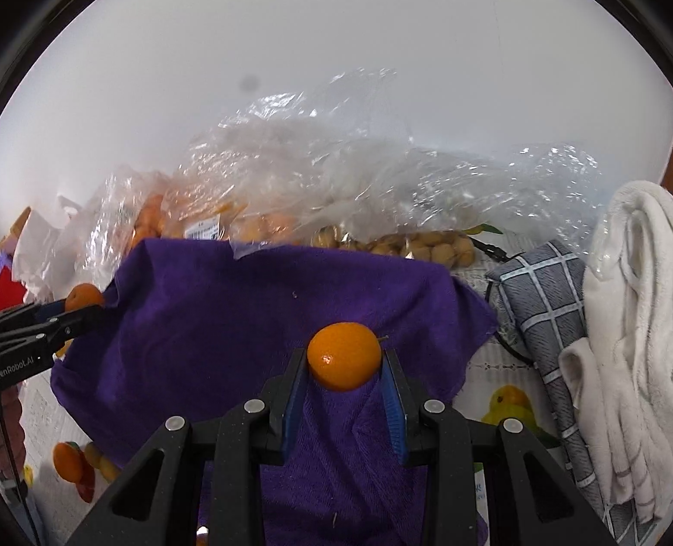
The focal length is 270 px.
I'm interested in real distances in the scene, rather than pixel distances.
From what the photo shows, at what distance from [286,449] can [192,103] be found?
33.8 centimetres

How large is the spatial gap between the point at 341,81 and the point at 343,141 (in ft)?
0.18

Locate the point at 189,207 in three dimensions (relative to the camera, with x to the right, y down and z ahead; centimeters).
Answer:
(-16.1, -7.4, 25.3)

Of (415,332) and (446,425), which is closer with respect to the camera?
(446,425)

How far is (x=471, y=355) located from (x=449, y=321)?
0.134ft

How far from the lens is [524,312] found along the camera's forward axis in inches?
6.22

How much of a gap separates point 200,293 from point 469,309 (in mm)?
235

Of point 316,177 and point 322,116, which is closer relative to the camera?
point 322,116

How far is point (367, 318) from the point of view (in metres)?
0.19

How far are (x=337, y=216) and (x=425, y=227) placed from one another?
7.5 centimetres

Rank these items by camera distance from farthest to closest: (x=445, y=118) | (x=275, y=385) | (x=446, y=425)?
(x=445, y=118), (x=275, y=385), (x=446, y=425)

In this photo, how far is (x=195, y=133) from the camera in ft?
0.85

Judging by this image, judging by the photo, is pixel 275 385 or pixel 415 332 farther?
pixel 415 332

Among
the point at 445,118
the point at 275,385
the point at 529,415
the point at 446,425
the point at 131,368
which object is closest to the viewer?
the point at 446,425

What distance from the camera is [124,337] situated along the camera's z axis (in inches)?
7.83

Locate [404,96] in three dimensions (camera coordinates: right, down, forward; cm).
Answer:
(6.2, -16.7, 20.4)

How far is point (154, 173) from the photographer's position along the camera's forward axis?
28.0cm

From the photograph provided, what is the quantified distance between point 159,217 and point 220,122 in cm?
13.4

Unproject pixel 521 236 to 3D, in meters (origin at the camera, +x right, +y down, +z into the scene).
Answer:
(0.177, -0.037, 0.210)

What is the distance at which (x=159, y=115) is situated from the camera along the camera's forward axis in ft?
0.79

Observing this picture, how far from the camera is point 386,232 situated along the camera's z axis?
0.663 ft

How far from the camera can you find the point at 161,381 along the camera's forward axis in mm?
169

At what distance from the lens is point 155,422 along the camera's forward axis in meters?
0.14
